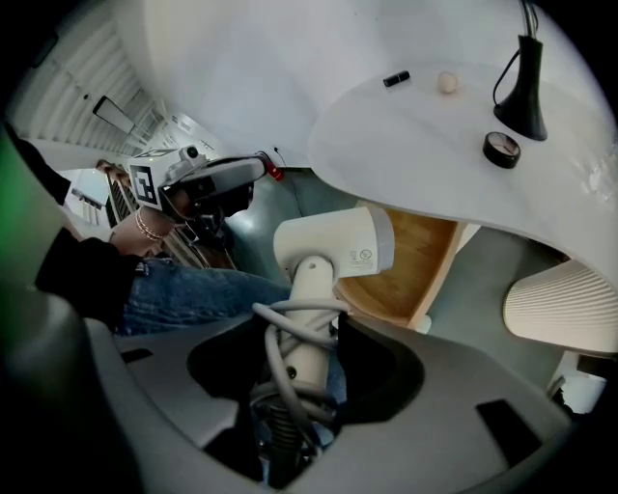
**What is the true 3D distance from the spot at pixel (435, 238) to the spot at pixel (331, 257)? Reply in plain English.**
As the crow flies, the spot at pixel (435, 238) to the spot at pixel (331, 257) is 0.329 m.

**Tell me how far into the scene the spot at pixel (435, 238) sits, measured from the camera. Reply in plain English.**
From the look of it, the spot at pixel (435, 238) is 0.288 m from the camera.

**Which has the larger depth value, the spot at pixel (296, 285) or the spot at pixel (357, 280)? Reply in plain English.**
Between the spot at pixel (296, 285) and the spot at pixel (357, 280), the one lying at greater depth is the spot at pixel (357, 280).

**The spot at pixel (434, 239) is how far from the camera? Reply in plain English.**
The depth of the spot at pixel (434, 239) is 0.290 m.

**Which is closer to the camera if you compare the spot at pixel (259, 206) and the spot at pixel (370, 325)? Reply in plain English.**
Between the spot at pixel (259, 206) and the spot at pixel (370, 325), the lens is nearest to the spot at pixel (370, 325).

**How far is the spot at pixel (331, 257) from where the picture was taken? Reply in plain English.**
From the viewpoint of this photo, the spot at pixel (331, 257) is 0.123 m away.

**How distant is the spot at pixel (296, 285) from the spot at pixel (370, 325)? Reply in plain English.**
The spot at pixel (296, 285) lies at a distance from the spot at pixel (370, 325) of about 0.059 m.

